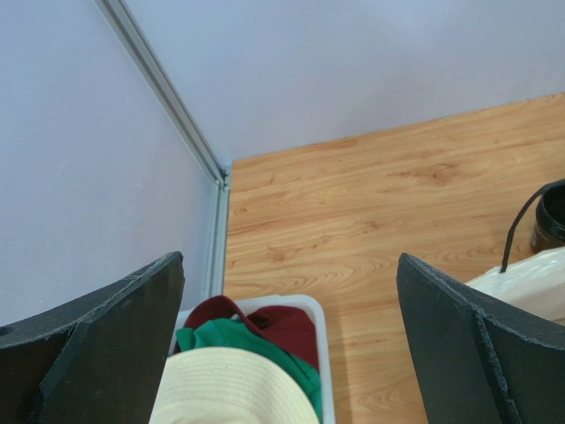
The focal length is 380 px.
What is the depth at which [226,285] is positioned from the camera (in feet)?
2.35

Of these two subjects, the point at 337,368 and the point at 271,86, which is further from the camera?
the point at 271,86

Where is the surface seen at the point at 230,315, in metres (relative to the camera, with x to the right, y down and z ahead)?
(-0.070, 0.141, 0.517)

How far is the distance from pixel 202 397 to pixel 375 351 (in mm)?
291

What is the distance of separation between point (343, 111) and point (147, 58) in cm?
38.9

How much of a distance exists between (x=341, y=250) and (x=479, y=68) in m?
0.44

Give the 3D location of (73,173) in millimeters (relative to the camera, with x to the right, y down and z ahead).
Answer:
(-263, -48, 485)

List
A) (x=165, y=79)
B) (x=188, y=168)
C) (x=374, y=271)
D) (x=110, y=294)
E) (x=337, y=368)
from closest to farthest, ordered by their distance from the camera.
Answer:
(x=110, y=294)
(x=337, y=368)
(x=374, y=271)
(x=165, y=79)
(x=188, y=168)

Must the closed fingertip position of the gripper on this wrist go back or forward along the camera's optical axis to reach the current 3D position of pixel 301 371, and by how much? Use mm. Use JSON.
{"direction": "forward", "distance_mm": 324}

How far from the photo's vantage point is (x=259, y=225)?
2.543ft

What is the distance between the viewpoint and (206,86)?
0.74m

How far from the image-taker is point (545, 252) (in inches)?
13.49

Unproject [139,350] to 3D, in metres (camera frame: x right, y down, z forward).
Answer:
(-0.040, 0.038, 0.106)

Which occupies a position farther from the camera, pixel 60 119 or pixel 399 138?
pixel 399 138

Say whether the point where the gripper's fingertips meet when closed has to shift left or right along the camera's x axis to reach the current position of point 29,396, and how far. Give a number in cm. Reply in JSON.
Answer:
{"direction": "left", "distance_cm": 4.4}

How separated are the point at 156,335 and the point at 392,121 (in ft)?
2.58

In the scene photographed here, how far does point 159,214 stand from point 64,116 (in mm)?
224

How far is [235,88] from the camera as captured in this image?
74.9 cm

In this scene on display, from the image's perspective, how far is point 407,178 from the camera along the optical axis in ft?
2.44

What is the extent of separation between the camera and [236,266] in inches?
28.97

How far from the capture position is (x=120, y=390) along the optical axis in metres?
0.10

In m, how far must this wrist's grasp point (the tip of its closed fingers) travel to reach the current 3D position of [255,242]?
0.61

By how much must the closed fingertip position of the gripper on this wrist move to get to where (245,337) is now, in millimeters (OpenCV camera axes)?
(-50, 139, 338)

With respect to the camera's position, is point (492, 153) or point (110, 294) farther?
point (492, 153)

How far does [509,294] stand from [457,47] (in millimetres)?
502

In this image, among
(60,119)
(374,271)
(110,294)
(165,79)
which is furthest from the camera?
(165,79)

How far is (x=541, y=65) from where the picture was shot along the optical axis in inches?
28.07
